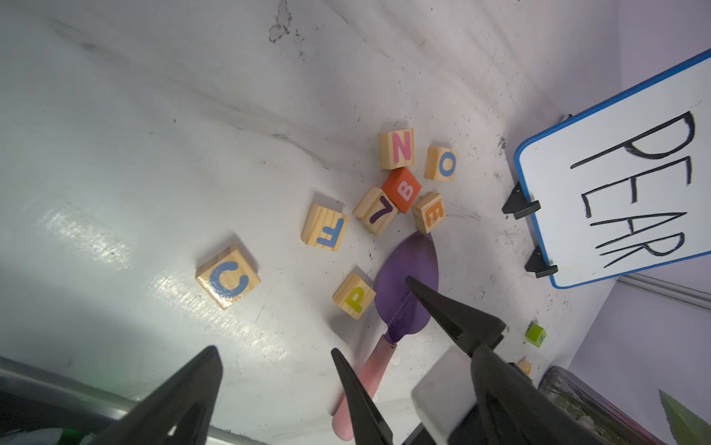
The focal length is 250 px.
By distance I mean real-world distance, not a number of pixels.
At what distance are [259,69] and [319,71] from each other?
1.67 inches

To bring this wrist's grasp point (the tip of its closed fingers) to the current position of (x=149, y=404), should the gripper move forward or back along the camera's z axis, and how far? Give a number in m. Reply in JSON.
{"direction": "back", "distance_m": 0.029}

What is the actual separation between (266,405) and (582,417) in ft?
2.197

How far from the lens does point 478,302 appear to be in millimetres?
361

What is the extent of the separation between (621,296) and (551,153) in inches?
30.50

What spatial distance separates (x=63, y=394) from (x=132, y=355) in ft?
0.116

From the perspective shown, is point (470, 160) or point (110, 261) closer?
point (110, 261)

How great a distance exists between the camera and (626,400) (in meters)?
0.617

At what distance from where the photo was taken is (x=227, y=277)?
0.168 m

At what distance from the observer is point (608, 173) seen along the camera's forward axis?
295 mm

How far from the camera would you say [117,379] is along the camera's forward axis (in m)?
0.160

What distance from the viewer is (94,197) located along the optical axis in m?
0.137

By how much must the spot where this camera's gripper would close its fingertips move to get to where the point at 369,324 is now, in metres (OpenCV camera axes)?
(0.021, 0.052, 0.166)

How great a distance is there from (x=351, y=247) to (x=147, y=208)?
0.150 m

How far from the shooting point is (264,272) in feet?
0.635

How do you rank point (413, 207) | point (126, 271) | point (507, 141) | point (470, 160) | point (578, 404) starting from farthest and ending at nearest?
point (578, 404) → point (507, 141) → point (470, 160) → point (413, 207) → point (126, 271)

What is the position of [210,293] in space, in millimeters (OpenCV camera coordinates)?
(-92, 46, 165)

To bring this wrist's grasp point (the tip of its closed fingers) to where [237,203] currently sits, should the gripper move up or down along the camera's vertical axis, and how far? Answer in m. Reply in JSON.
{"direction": "up", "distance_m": 0.061}

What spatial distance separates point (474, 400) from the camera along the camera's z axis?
0.148m

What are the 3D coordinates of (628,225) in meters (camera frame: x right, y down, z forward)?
(0.378, 0.008, 0.337)

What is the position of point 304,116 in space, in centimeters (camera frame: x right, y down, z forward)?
(-3.4, -7.1, 18.5)

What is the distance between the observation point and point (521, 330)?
1.498 ft

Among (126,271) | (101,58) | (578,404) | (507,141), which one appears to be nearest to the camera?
(101,58)

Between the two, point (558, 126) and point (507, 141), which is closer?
point (558, 126)

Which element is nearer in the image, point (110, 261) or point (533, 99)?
point (110, 261)

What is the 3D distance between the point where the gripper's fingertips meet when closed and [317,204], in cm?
11.8

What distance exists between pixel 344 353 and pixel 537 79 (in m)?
0.390
